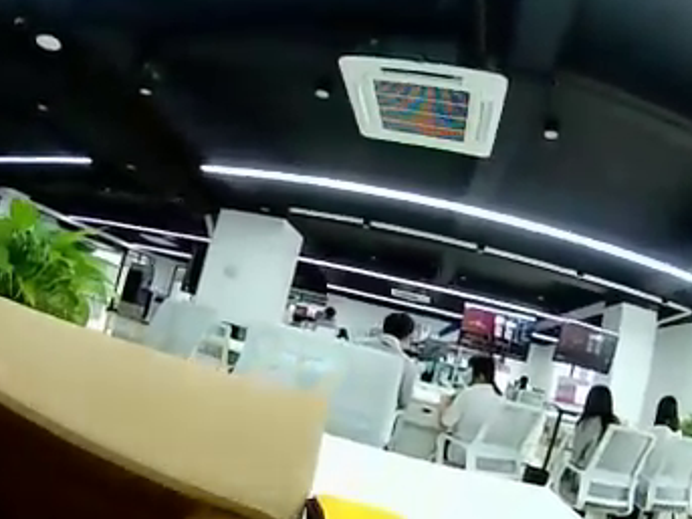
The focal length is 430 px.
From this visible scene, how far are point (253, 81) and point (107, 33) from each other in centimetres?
114.4

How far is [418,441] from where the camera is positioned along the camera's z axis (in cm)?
272.9

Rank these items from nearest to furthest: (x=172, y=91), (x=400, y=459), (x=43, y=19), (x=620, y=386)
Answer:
(x=400, y=459), (x=43, y=19), (x=172, y=91), (x=620, y=386)

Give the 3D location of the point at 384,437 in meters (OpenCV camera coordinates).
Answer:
(0.110, 0.456, 1.036)

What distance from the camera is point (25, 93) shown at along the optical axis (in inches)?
120.41

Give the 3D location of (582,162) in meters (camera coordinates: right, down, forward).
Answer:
(1.786, -0.754, 2.786)

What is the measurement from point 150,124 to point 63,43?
4.208 feet

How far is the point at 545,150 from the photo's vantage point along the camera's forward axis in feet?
9.210

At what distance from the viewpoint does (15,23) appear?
210.5 cm

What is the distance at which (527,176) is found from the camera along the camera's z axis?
127.07 inches

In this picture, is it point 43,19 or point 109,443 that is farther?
point 43,19

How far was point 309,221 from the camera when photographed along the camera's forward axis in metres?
4.950

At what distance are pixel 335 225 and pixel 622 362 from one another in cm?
418.3

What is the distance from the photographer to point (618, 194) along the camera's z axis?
2.993 meters

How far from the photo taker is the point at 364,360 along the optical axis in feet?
3.751

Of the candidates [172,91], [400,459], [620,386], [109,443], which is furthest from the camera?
[620,386]

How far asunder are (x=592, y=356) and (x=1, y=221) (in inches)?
147.27

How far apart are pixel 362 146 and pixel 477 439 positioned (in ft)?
7.826

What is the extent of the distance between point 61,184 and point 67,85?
1.907 meters

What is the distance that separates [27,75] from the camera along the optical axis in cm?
278.5

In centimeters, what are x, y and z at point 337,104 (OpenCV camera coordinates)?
(-3.1, -112.9, 295.1)

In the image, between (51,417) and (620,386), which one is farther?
(620,386)

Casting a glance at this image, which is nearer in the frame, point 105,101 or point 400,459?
point 400,459
